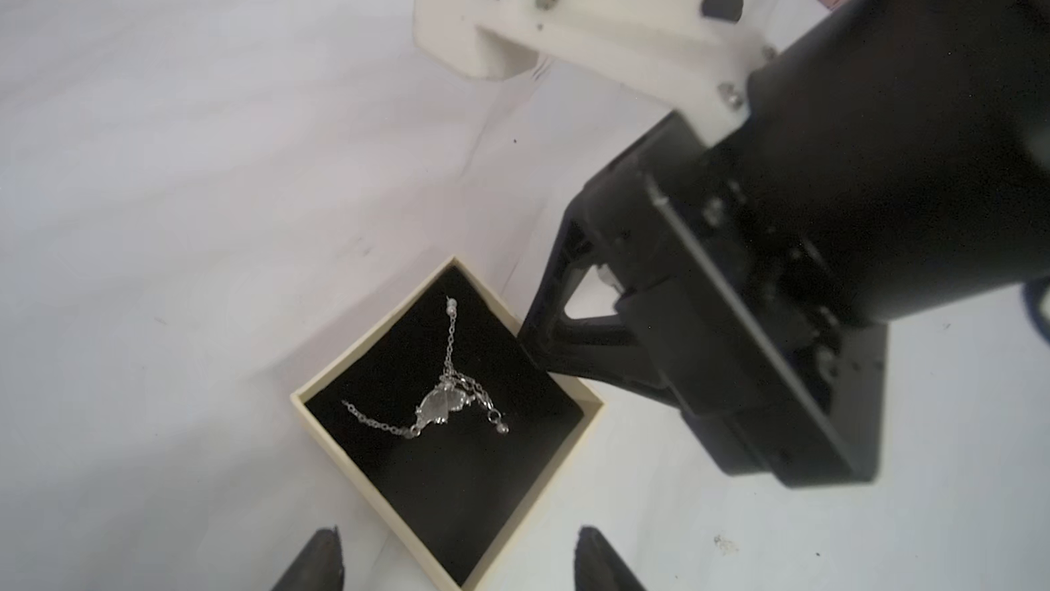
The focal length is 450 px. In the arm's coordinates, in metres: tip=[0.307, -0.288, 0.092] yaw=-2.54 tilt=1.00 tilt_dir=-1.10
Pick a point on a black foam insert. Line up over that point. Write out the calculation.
Black foam insert: at (454, 479)
Where the gripper would land: (420, 563)
Offset right in the picture ≈ 0.010 m
Offset up in the picture ≈ 0.026 m
Picture right, in the arm's axes = (cos(yaw), sin(yaw)) = (cos(-2.54), sin(-2.54)) = (-0.824, -0.566)
Picture up, in the arm's axes = (-sin(yaw), cos(yaw)) = (0.566, -0.824)
Move = offset right × picture right + offset up × picture up = 0.010 × (-0.824, -0.566) + 0.026 × (0.566, -0.824) = (0.006, -0.027) m
Goal = tip + move = (0.307, -0.288) + (0.006, -0.027) = (0.313, -0.315) m
Length of the move = √(0.006² + (-0.027)²) = 0.028 m
Lined up before the move (within 0.02 m)? 0.028 ≥ 0.02, so no
